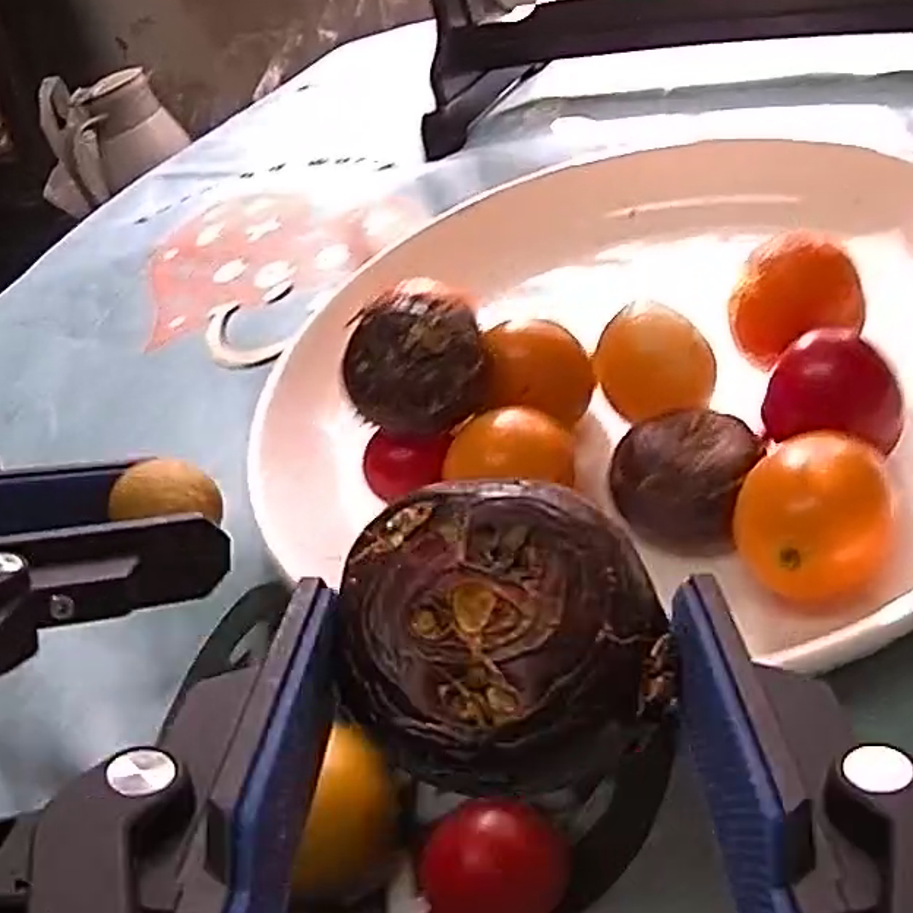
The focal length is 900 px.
Suppose the dark purple fruit at (x=505, y=643) and the yellow fruit at (x=163, y=483) were aligned directly in front of the lens, one behind the other. Which would hide the other, the yellow fruit at (x=163, y=483) or the dark purple fruit at (x=505, y=643)?
the dark purple fruit
Sweeping across the picture rightward, which of the dark purple fruit at (x=505, y=643) or the yellow fruit at (x=163, y=483) gets touched last?
the dark purple fruit
Would a hand coming straight in from the right edge of the frame pass the dark purple fruit at (x=505, y=643)'s horizontal position before reaching the yellow fruit at (x=163, y=483)'s?
yes
